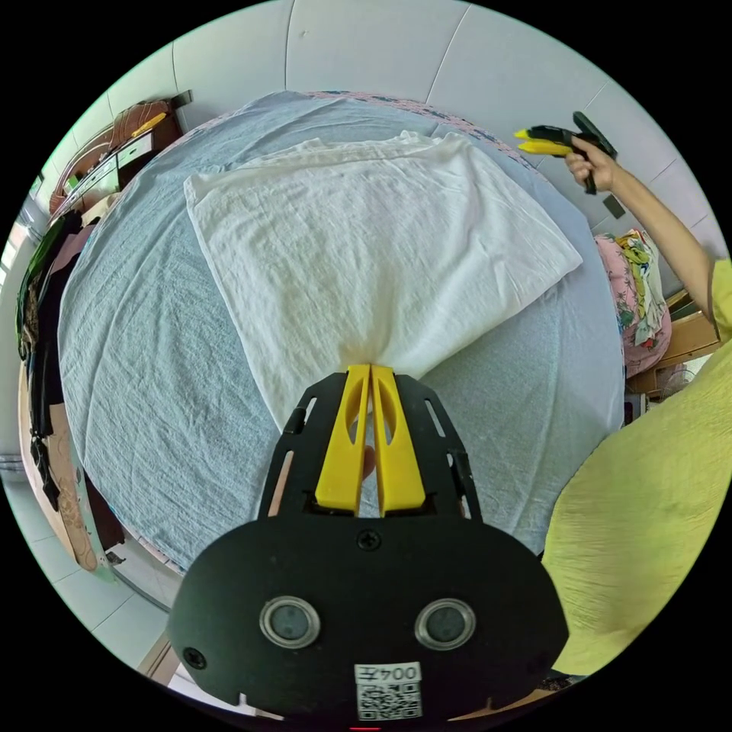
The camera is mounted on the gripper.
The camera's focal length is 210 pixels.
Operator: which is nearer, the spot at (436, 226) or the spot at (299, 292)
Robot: spot at (299, 292)
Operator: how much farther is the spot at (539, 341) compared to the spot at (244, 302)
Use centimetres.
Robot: 7.7
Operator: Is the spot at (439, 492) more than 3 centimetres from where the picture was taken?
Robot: yes
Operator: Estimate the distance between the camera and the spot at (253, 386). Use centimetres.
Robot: 22.0
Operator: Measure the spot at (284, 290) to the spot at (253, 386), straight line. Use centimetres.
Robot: 11.4
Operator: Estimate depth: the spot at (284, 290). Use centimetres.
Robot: 22.6
